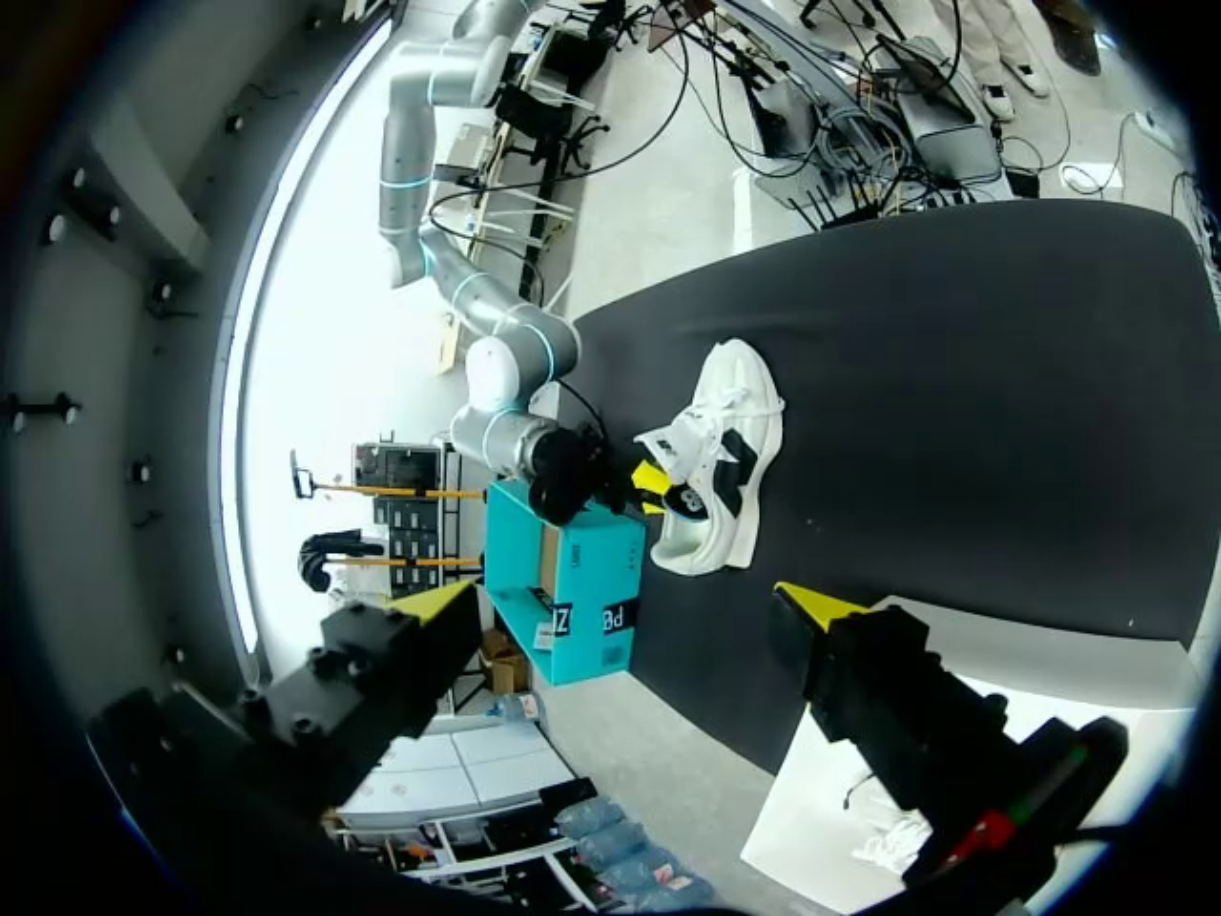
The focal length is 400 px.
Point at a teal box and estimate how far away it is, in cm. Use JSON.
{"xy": [592, 558], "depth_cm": 59.8}
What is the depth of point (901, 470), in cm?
32.4
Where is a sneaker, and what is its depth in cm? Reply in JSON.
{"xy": [718, 447], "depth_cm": 42.9}
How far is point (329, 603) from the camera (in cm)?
267.7
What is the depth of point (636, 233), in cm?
209.9
